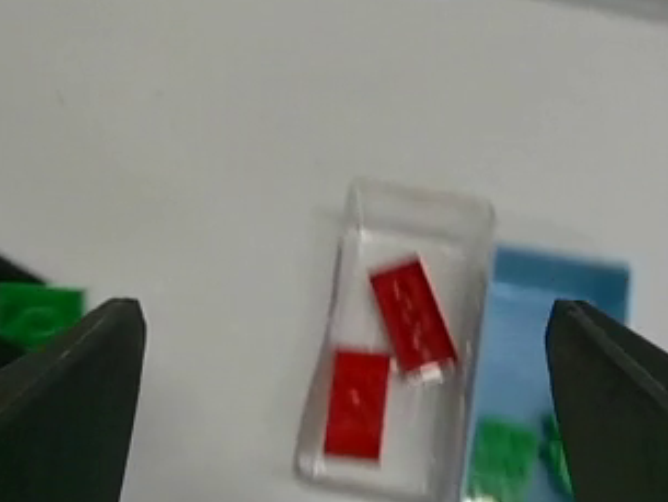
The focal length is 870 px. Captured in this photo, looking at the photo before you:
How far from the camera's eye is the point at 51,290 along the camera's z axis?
1.008 ft

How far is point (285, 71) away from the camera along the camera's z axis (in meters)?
0.573

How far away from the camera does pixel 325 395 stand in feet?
1.655

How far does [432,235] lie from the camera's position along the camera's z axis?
53.2 cm

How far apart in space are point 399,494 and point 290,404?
3.11 inches

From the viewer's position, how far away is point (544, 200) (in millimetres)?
535

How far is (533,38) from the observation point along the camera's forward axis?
57.2cm

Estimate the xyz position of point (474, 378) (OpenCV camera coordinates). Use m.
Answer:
(0.070, 0.063, 0.435)

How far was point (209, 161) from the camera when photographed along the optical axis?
21.81 inches

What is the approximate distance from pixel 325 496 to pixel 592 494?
14.97 inches

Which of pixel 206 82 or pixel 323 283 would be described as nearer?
pixel 323 283

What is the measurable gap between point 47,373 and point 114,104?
48.9 centimetres

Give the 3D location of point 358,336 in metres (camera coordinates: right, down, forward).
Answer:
(0.014, 0.050, 0.513)

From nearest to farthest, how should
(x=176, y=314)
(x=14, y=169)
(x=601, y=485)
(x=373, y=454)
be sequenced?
1. (x=601, y=485)
2. (x=373, y=454)
3. (x=176, y=314)
4. (x=14, y=169)

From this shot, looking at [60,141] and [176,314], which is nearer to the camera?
[176,314]

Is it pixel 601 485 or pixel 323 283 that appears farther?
pixel 323 283

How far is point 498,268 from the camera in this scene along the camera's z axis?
19.03 inches

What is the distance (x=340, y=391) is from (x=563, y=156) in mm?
208

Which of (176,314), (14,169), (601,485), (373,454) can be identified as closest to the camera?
(601,485)

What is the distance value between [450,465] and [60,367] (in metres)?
0.400

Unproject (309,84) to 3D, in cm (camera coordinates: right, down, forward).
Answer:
(-1.6, -11.1, 56.9)

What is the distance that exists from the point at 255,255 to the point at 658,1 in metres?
0.329

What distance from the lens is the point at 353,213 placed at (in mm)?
537
